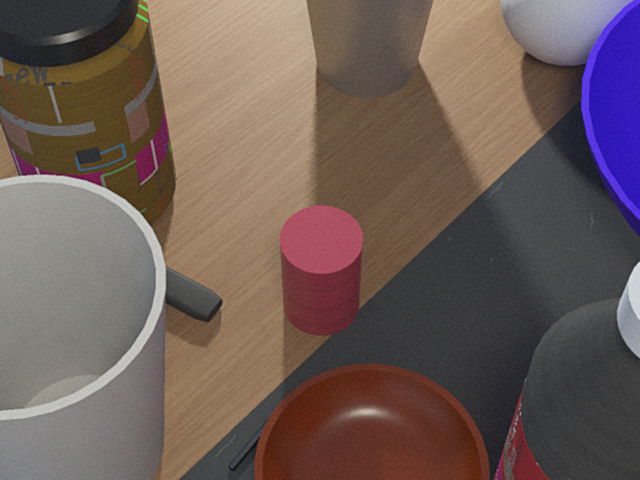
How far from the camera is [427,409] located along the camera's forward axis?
44.4 centimetres

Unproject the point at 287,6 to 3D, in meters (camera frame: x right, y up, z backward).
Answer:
(-0.017, 0.122, -0.590)

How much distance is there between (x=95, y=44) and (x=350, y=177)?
0.16 meters

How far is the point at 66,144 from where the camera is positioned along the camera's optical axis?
44.0 cm

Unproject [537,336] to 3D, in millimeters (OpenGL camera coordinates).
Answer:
(91, -41, -475)

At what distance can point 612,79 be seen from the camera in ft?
1.65

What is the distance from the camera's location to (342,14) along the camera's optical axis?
1.649 ft

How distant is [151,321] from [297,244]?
10.8cm

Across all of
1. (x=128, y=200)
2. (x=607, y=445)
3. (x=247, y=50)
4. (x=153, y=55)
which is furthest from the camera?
(x=247, y=50)

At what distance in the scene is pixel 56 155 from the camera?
0.45 m

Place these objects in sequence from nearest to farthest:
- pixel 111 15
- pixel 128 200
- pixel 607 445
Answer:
1. pixel 607 445
2. pixel 111 15
3. pixel 128 200

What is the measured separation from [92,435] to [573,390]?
15.2 cm

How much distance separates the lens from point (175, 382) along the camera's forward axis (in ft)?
1.52

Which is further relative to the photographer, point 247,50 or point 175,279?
point 247,50

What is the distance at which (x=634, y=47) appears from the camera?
0.51 meters

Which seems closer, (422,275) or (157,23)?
(422,275)

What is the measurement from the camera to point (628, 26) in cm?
50.4

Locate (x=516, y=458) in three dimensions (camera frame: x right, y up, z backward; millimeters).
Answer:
(61, -68, -350)

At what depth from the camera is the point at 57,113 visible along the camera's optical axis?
1.395 ft

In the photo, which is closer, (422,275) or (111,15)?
(111,15)

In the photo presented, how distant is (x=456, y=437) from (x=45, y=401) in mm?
165

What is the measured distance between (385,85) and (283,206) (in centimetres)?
8.3
